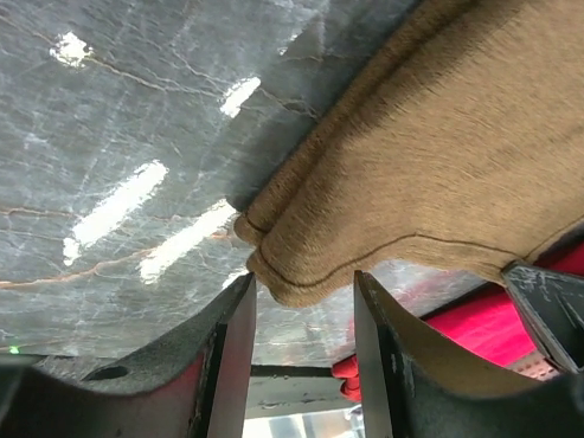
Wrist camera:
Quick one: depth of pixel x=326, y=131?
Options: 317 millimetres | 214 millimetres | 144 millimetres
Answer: 144 millimetres
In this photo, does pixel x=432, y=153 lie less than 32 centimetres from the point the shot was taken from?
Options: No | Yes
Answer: Yes
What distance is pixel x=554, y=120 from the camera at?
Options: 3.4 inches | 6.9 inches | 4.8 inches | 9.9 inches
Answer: 6.9 inches
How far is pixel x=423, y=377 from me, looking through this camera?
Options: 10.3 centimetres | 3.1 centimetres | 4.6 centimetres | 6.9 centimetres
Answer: 6.9 centimetres
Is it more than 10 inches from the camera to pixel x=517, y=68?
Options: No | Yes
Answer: No
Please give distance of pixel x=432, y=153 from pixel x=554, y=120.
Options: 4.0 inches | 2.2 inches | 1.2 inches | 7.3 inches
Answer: 2.2 inches
